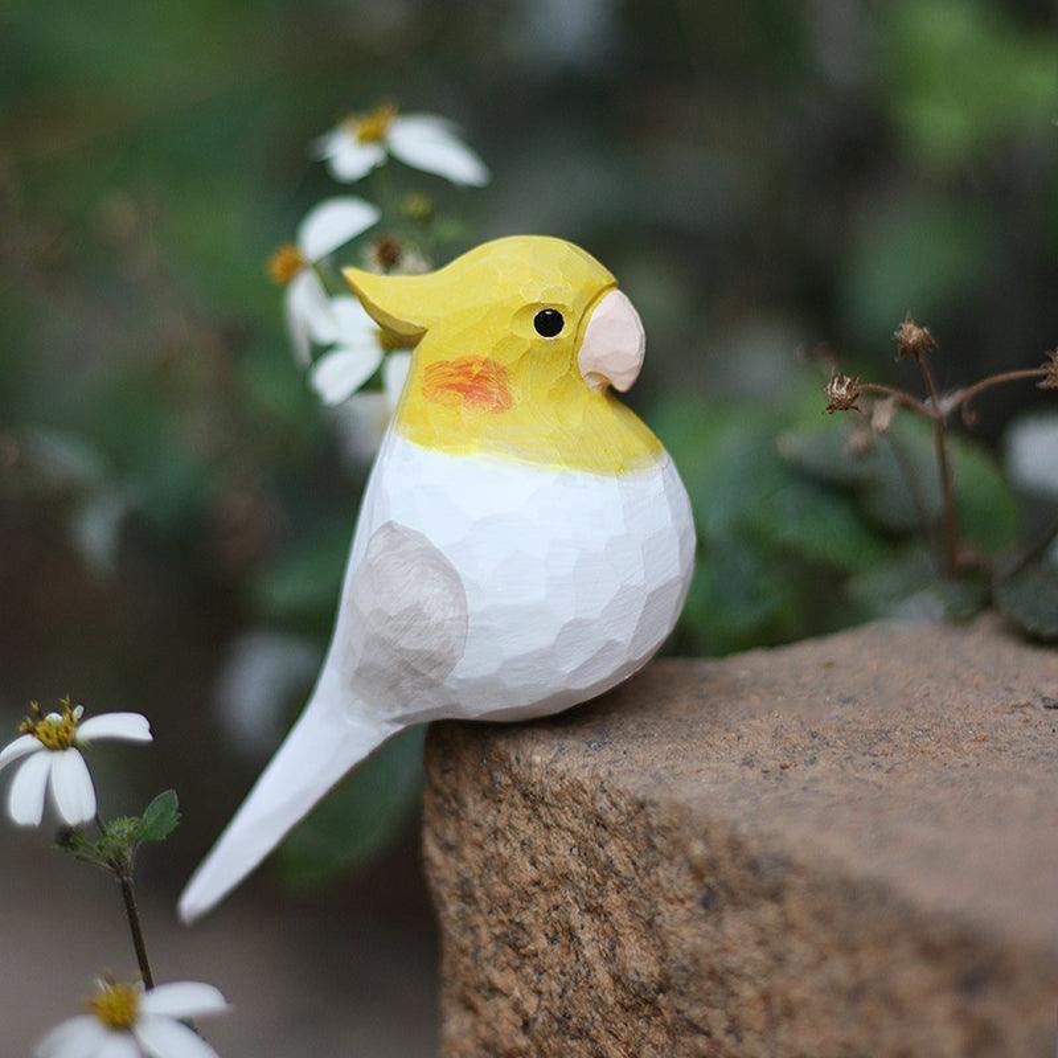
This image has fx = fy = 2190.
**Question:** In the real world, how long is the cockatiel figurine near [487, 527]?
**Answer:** about 10.3 cm

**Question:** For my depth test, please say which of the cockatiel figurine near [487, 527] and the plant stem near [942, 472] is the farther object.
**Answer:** the plant stem

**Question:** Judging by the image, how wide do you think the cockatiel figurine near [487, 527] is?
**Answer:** about 4.5 cm

